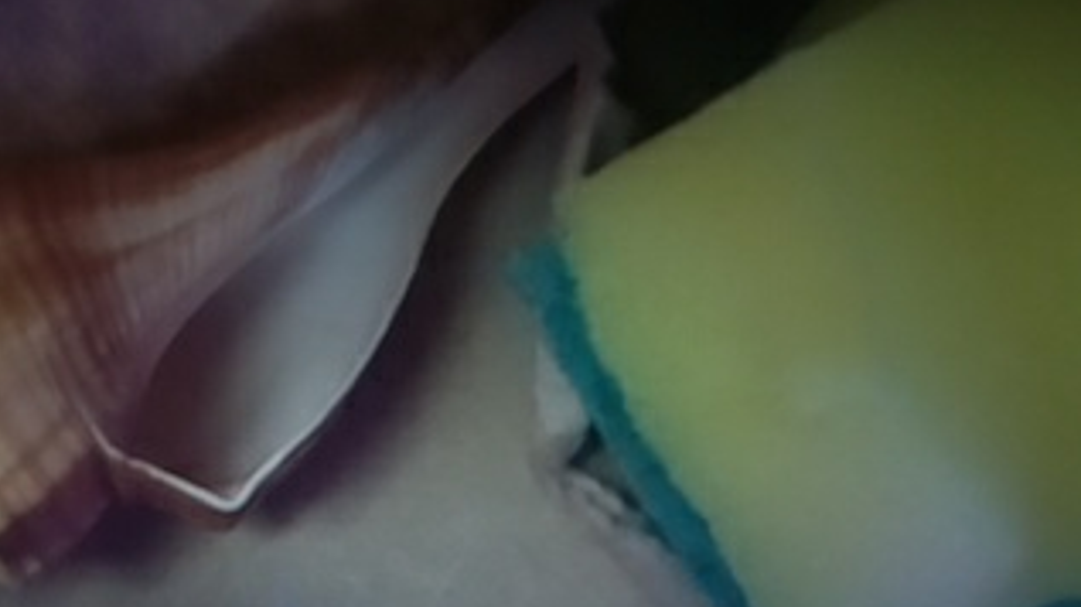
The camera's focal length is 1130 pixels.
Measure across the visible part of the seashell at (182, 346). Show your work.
Actual size ≈ 3.0 cm
Edges: (123, 159), (235, 514)
Size in the image = √((235 - 123)² + (514 - 159)²) = 372 px
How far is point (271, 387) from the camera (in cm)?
9.1
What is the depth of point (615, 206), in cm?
8.0
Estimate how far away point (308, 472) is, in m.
0.100
